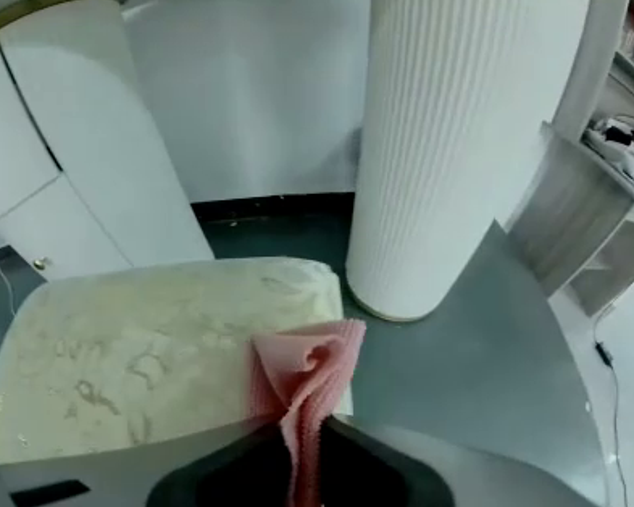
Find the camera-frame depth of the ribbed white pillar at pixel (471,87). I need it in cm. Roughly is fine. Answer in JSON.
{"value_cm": 24}

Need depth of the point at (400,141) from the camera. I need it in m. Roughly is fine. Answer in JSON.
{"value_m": 0.35}

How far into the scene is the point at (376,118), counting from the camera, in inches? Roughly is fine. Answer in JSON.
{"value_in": 14}

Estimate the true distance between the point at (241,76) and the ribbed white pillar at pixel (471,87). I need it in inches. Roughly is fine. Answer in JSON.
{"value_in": 23}

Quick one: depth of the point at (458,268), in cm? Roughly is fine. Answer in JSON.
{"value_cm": 47}

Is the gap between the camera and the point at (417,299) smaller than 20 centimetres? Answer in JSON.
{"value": false}

